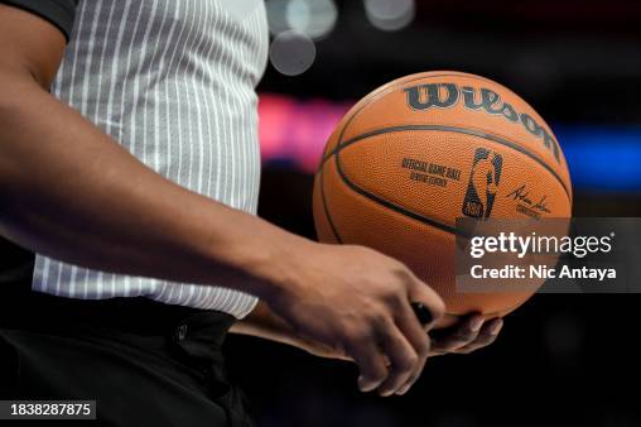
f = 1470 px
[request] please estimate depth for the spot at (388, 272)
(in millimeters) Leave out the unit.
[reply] 1096
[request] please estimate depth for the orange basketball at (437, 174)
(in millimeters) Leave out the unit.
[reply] 1367
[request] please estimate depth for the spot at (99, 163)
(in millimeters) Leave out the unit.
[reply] 1066
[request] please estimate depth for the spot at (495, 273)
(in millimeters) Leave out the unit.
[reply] 1341
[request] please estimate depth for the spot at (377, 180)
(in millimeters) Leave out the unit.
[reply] 1380
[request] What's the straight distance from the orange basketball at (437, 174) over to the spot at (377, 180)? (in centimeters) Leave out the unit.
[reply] 5.7
